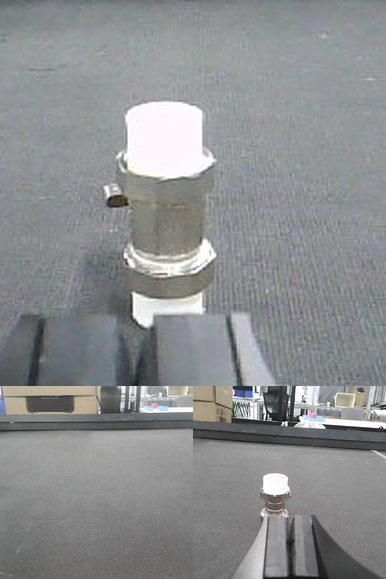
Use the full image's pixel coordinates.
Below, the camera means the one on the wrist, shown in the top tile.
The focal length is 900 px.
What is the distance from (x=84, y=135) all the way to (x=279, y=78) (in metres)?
0.184

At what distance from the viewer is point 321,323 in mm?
407

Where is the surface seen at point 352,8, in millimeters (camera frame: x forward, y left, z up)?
(888, -156, 182)

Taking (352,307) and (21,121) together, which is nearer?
(352,307)

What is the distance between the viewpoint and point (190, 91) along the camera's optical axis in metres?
0.681

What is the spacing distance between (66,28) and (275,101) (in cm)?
25.5

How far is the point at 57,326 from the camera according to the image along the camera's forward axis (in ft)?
0.331

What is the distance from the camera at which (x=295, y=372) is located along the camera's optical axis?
37.3 cm

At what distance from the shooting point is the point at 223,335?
0.330 feet

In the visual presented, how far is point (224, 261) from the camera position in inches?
17.87

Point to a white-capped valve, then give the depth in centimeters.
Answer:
(168, 215), 36.0 centimeters

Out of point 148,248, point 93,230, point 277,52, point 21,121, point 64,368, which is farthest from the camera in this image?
point 277,52

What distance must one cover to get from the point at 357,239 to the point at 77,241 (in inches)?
5.74

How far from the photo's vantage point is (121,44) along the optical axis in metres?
0.789

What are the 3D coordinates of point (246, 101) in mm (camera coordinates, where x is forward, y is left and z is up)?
(666, -40, 68)

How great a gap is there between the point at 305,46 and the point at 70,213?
0.364m

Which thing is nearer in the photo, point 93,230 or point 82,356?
point 82,356

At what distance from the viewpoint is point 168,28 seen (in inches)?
32.60
